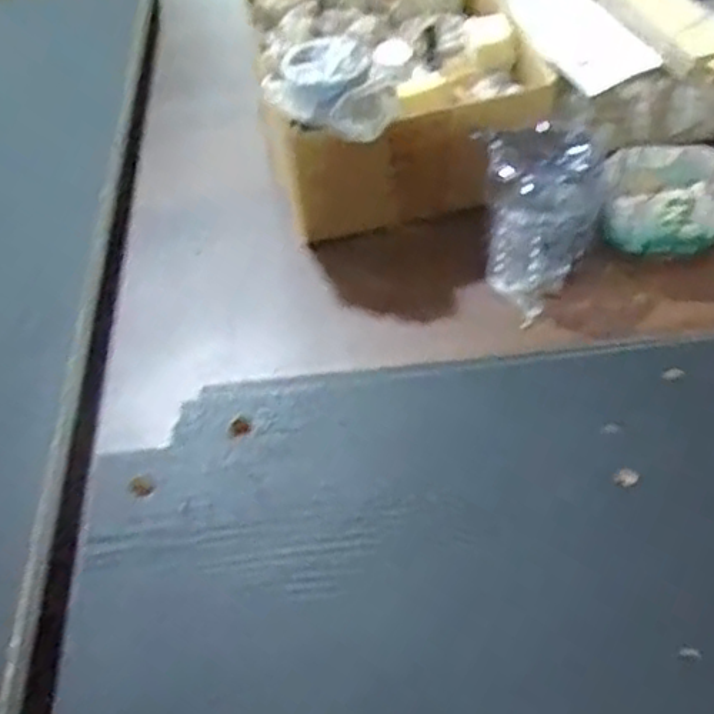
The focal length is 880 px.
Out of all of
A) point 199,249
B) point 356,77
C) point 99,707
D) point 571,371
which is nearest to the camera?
point 99,707

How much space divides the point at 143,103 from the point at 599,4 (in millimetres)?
482

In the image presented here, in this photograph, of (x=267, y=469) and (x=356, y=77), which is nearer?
(x=267, y=469)

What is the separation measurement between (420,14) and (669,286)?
0.36m

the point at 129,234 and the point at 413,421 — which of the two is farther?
the point at 129,234

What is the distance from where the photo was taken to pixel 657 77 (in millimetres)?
766

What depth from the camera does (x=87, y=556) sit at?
460mm

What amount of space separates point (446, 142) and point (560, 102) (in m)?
0.14

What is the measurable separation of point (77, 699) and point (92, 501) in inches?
4.28

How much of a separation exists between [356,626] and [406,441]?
10.7cm

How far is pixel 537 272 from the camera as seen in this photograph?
0.73 m

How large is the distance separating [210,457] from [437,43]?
1.634ft

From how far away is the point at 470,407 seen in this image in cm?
53.1

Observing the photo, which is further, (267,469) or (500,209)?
(500,209)

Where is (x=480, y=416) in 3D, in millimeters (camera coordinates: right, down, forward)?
(75, 36, 534)

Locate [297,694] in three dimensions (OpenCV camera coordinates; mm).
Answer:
(-32, 184, 490)

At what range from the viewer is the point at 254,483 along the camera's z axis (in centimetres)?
47.3

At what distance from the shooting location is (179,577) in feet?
1.46

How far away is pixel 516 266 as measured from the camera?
2.417ft

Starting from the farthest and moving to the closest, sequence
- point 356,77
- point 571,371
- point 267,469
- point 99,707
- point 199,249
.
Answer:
point 199,249
point 356,77
point 571,371
point 267,469
point 99,707

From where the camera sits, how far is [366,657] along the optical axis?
511mm

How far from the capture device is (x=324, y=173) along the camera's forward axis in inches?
27.95

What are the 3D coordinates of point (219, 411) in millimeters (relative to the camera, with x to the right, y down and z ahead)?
(-83, 33, 532)
